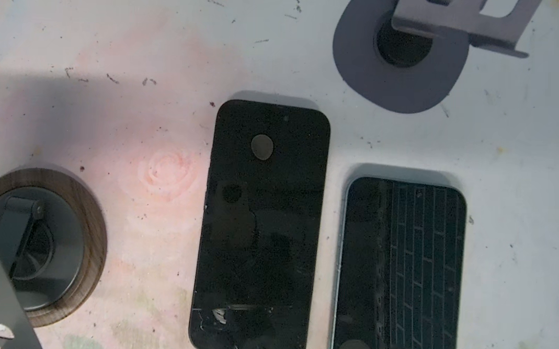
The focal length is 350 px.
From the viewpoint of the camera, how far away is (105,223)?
0.213m

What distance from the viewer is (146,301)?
21.5cm

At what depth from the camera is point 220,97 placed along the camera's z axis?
0.232 metres

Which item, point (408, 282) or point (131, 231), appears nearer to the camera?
point (131, 231)

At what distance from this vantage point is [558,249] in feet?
0.868

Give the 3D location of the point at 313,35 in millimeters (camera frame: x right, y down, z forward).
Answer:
(20, -88, 246)

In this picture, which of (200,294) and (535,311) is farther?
(535,311)

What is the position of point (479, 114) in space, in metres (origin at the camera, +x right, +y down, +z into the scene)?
(0.124, -0.037, 0.262)

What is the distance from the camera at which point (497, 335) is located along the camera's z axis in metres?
0.255

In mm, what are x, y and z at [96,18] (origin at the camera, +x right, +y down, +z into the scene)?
(-126, -102, 220)

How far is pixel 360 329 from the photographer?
23.3cm

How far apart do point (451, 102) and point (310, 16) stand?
0.343 ft

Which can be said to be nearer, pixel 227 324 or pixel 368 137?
pixel 227 324

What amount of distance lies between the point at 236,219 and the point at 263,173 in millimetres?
32

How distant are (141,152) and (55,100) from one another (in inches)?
2.73

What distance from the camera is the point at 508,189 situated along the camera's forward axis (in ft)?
0.860

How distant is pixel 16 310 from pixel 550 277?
0.307 m

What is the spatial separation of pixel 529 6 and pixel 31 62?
0.281m

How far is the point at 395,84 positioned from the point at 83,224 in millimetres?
219

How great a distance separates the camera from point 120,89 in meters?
0.220

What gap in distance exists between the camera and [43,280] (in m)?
0.194
